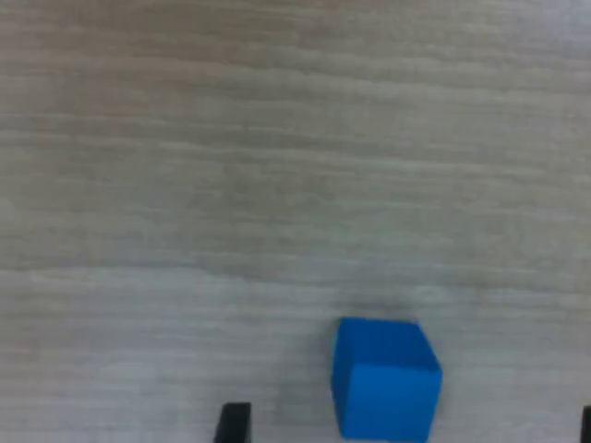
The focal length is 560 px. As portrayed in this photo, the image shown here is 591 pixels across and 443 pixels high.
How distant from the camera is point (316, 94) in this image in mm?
151

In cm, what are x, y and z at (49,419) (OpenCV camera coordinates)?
(-7.9, 6.3, 18.4)

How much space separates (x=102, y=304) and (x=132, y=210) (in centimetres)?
3.2

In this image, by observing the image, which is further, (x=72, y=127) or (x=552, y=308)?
(x=552, y=308)

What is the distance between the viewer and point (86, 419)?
0.185m

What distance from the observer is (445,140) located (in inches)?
6.18

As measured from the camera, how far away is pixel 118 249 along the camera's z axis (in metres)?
0.164

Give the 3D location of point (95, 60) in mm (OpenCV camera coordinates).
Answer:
(-51, -41, 145)

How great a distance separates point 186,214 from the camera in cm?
16.1

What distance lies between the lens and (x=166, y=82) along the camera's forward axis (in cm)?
14.8

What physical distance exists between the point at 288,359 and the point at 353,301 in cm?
2.9

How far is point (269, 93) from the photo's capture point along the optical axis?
150mm

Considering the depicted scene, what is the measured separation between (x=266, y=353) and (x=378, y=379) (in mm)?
41

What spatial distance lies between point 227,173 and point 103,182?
0.111ft

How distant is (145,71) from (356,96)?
56mm

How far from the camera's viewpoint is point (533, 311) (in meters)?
0.178

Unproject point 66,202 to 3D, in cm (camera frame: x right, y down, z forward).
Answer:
(-6.3, -0.6, 15.8)

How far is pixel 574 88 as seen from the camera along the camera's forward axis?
0.503 feet

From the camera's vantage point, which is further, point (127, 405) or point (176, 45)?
point (127, 405)

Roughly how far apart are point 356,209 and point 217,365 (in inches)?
2.66
